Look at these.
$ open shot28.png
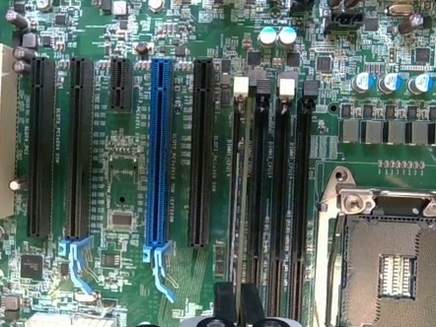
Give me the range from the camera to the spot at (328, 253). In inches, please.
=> 7.6 in
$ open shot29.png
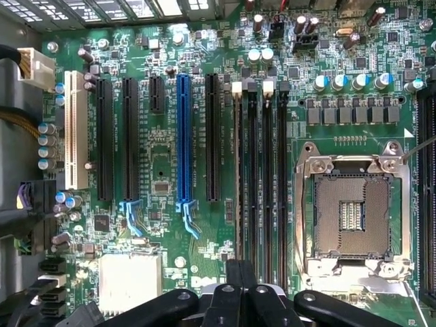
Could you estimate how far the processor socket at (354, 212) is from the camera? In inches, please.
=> 7.3 in
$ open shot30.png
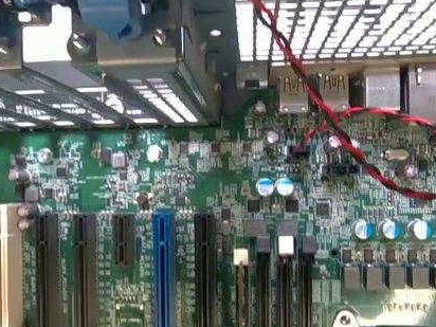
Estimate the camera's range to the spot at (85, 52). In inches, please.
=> 4.1 in
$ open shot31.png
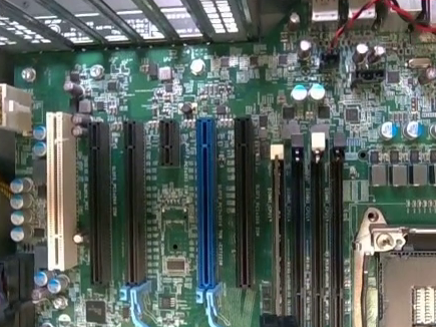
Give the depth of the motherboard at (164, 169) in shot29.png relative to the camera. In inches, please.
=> 7.9 in
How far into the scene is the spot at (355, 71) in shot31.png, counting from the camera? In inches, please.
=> 7.8 in
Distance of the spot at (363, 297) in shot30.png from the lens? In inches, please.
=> 7.9 in
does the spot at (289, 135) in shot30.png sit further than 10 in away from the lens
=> nope
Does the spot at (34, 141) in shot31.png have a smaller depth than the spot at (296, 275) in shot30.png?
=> nope
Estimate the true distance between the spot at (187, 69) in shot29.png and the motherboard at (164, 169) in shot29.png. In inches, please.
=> 3.0 in
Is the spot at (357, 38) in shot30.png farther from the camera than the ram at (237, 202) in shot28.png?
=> nope
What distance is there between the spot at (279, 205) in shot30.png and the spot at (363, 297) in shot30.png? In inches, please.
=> 2.4 in
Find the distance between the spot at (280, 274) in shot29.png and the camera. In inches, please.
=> 7.5 in
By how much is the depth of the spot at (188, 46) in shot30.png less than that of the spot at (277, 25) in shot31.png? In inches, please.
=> 4.2 in
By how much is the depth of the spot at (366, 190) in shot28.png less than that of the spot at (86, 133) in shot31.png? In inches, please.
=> 1.5 in
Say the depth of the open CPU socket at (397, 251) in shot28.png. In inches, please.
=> 7.5 in
